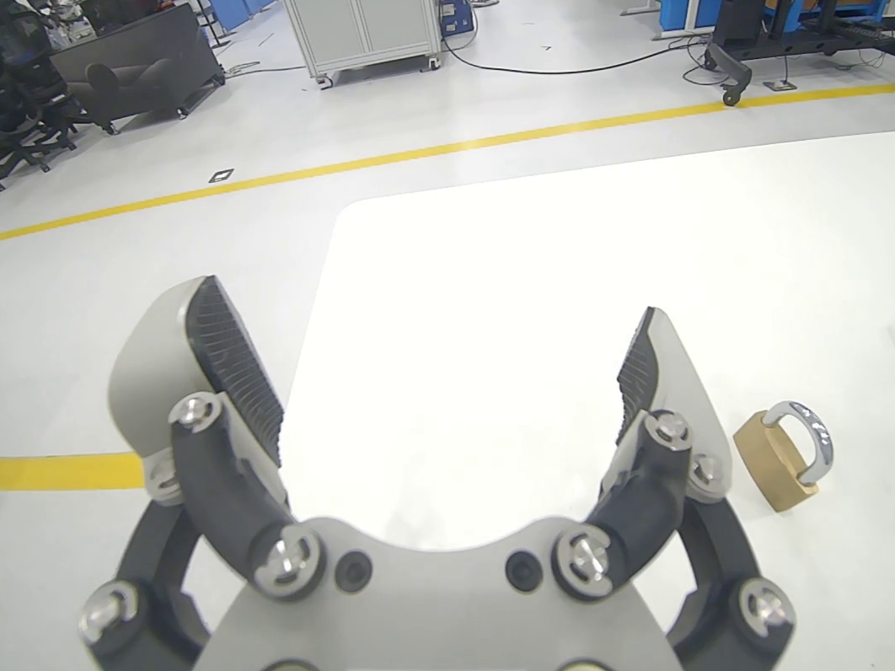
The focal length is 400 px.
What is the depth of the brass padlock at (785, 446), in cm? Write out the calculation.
Real span ≈ 4.4 cm
Opposite edges: (765, 412), (814, 494)
Apparent span = √((814 − 765)² + (494 − 412)²) = 96 px
Depth = focal length × real span / apparent span = 400 × 4.4 / 96 = 18.3 cm
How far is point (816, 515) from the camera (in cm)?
20.3
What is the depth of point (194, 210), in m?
1.99
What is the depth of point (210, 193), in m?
2.08
